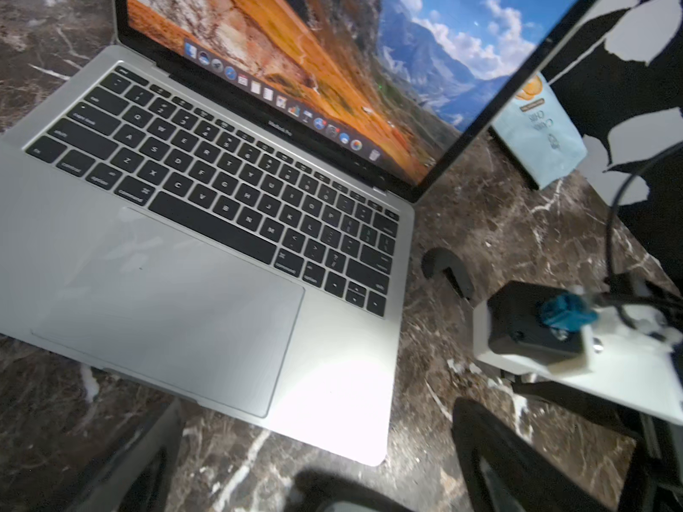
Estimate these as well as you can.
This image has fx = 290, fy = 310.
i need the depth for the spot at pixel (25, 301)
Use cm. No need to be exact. 14 cm
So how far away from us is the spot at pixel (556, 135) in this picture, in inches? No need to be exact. 19 in
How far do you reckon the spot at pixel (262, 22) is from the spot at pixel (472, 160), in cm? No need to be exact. 30 cm
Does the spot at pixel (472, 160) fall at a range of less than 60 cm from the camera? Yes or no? yes
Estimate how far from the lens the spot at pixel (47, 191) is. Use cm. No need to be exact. 17 cm
